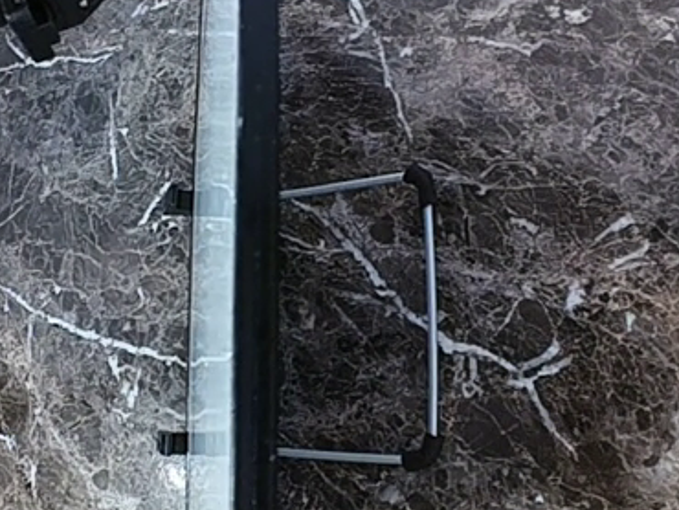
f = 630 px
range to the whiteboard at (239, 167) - 0.082m.
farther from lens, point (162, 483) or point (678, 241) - Point (162, 483).
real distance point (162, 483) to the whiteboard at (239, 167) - 0.349m.
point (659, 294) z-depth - 0.283m.
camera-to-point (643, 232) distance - 0.294m.
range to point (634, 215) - 0.298m.
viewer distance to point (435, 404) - 0.317m.
